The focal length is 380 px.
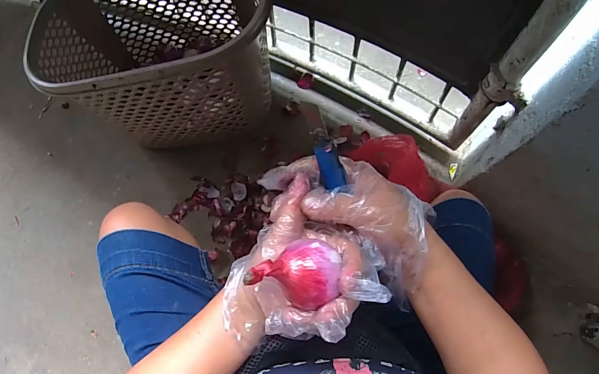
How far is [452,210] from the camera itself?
0.49m

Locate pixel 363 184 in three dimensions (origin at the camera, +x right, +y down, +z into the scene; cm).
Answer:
(5.0, -0.3, 29.1)

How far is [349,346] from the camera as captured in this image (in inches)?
13.17

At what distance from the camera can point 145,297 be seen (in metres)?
0.39

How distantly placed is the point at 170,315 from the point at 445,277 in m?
0.30

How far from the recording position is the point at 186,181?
2.835 feet

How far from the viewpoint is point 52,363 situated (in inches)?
29.86

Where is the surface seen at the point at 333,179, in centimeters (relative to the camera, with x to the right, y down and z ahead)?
(2.7, -0.6, 29.3)

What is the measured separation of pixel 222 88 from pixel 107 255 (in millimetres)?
342

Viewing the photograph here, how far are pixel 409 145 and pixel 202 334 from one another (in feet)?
1.82

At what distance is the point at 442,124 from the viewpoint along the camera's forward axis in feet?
2.69

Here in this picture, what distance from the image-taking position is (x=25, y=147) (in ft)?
3.07

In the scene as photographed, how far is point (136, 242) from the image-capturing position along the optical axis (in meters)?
0.42

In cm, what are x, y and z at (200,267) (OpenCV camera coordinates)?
(-12.5, 10.1, 45.5)

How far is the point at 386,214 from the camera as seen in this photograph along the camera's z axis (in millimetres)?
282
